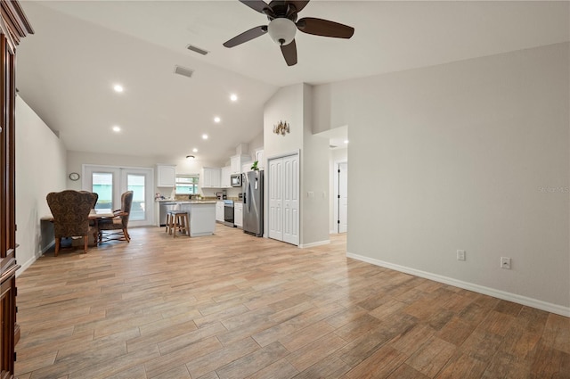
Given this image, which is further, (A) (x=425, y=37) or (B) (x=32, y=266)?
(B) (x=32, y=266)

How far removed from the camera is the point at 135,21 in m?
3.39

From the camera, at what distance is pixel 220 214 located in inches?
359

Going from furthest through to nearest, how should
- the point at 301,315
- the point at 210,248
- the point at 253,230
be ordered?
the point at 253,230 → the point at 210,248 → the point at 301,315

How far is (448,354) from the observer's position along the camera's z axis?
1733 millimetres

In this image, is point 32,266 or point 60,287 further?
point 32,266

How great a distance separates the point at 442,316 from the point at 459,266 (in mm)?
1004

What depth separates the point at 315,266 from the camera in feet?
12.2

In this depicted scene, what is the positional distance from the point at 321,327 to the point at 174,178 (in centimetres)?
813

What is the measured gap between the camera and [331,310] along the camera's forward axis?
2324mm

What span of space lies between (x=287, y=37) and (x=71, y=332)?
119 inches

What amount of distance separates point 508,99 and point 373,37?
1605mm

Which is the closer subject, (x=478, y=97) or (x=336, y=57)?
(x=478, y=97)

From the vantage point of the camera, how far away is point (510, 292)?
8.59 feet

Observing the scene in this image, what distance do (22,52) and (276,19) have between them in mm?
4696

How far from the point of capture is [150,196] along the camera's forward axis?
8.55 meters

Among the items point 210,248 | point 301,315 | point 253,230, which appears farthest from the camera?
point 253,230

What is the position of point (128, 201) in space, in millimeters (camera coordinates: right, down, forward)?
(-3502, 279, 5527)

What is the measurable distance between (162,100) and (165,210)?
13.3 ft

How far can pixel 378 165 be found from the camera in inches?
151

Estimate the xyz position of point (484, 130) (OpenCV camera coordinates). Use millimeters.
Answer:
(2262, -665, 2791)

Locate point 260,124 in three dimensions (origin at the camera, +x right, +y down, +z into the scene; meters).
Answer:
(-0.75, -1.98, 7.53)

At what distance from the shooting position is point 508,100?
8.66 feet
